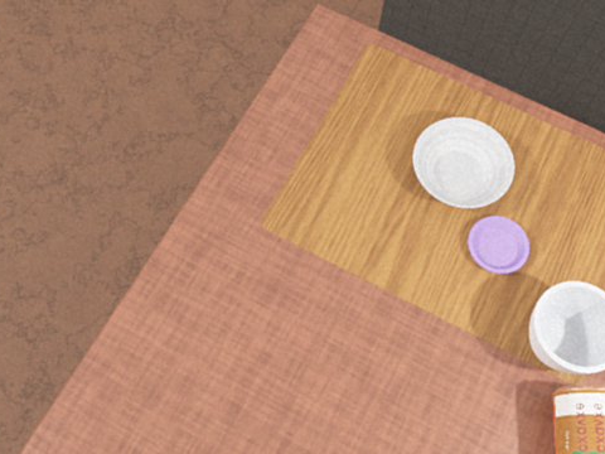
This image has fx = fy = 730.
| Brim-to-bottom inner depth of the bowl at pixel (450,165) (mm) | 27 millimeters |
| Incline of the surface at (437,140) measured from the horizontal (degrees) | 43 degrees |
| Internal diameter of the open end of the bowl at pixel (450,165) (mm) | 107 millimeters |
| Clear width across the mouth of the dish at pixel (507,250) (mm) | 57 millimeters |
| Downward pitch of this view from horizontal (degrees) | 67 degrees |
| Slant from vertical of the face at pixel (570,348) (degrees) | 90 degrees |
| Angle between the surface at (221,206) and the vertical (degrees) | 90 degrees |
